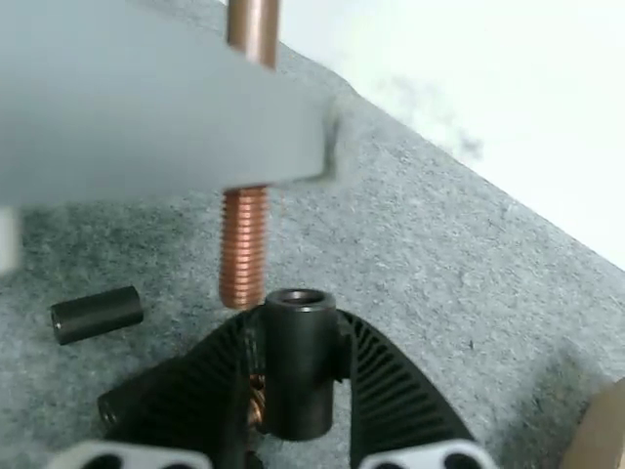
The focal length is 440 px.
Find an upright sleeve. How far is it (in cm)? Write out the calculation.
Location: (298, 357)
Endpoints: (303, 289), (307, 439)
Apparent size = √((307 − 303)² + (439 − 289)²) = 150 px
True size ≈ 3.8 cm
Distance = focal length × true size ÷ apparent size = 440 × 3.8 ÷ 150 = 11.1 cm
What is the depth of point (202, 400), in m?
0.09
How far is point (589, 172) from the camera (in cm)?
37.9
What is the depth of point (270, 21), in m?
0.08
